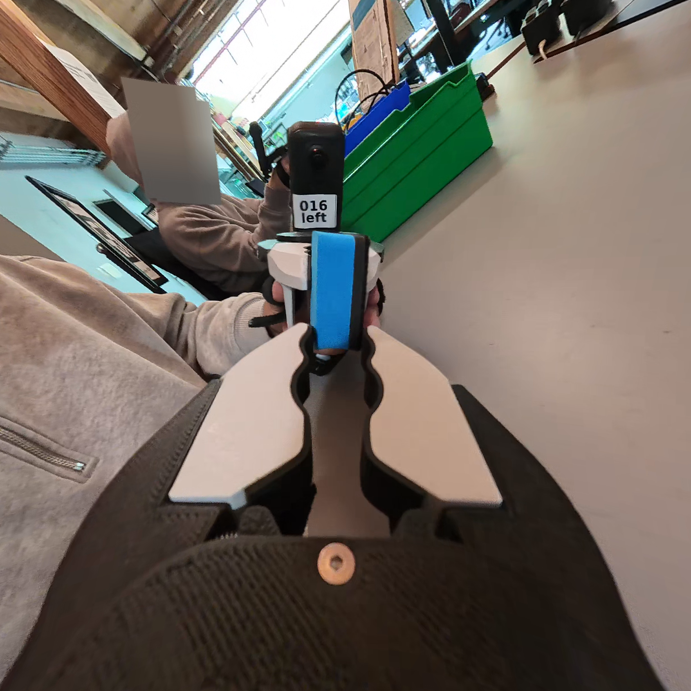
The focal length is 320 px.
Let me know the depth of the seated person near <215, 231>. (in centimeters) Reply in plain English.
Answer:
In camera coordinates, the seated person near <215, 231> has a depth of 99.7 centimeters.
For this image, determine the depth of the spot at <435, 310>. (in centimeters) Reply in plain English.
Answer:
The depth of the spot at <435, 310> is 28.1 centimeters.
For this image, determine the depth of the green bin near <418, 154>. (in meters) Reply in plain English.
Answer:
The camera is separated from the green bin near <418, 154> by 0.419 meters.
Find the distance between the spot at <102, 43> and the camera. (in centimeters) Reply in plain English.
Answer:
Seen from the camera, the spot at <102, 43> lies at a depth of 406.6 centimeters.
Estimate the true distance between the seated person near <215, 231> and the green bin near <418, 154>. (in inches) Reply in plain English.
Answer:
The green bin near <418, 154> lies at a distance from the seated person near <215, 231> of about 30.8 inches.
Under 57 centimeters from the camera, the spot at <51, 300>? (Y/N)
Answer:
Y
